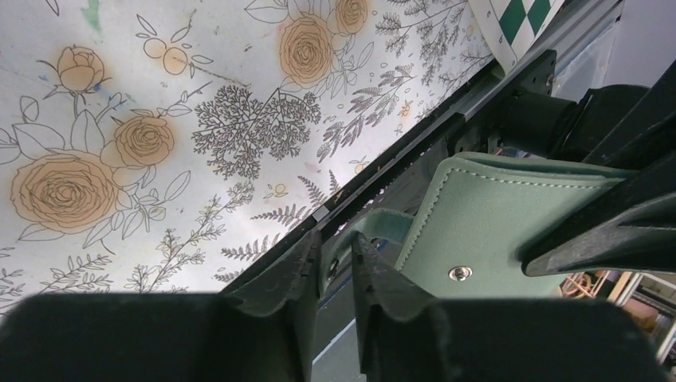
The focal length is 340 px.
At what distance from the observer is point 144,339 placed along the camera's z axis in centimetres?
3.1

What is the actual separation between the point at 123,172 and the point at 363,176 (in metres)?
0.179

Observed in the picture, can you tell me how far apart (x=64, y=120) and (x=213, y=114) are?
2.58 inches

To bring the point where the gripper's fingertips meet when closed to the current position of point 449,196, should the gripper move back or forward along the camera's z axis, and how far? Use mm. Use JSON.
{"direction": "back", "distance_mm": 38}

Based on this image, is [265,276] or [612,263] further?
[612,263]

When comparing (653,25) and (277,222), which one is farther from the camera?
(653,25)

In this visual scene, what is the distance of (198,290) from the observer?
0.227m

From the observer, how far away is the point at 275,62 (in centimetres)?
19.9

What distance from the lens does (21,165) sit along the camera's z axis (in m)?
0.145

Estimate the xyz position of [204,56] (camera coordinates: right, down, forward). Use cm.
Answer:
(-6.9, -7.1, 17.3)

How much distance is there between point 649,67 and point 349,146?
57.0 cm

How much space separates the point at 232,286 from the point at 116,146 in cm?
12.6

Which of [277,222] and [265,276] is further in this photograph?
[277,222]

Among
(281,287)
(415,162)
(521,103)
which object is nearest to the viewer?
(281,287)

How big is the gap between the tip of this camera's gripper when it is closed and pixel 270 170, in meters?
0.095

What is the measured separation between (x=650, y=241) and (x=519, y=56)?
30.5 cm

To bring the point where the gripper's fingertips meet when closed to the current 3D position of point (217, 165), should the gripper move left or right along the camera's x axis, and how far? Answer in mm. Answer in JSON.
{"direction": "left", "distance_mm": 70}

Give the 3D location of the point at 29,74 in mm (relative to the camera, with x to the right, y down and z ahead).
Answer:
(-124, -48, 136)

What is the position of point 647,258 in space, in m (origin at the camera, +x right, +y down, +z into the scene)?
(0.115, 0.024, 0.127)

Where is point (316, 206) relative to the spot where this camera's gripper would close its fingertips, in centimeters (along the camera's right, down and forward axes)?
(-1.6, -1.0, 11.7)

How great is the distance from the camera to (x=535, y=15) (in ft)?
1.173

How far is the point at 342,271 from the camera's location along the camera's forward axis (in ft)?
1.048

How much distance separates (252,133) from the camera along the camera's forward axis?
208 mm

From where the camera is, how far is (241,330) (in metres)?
0.040

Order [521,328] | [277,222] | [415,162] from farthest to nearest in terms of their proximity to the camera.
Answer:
[415,162]
[277,222]
[521,328]

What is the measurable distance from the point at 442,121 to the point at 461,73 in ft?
0.154

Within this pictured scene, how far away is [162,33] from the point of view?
15.8 centimetres
